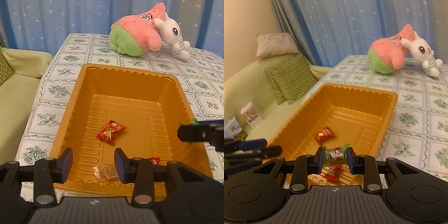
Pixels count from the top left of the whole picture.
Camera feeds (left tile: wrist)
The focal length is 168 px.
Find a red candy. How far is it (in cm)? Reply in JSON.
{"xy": [111, 134], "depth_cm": 28.5}
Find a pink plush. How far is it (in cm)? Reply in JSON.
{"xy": [135, 34], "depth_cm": 47.3}
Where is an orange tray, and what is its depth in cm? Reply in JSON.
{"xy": [121, 74], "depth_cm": 35.5}
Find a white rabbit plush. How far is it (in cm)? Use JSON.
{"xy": [174, 38], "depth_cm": 50.2}
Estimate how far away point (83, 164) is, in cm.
25.8
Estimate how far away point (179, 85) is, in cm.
32.3
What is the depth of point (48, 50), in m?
1.095
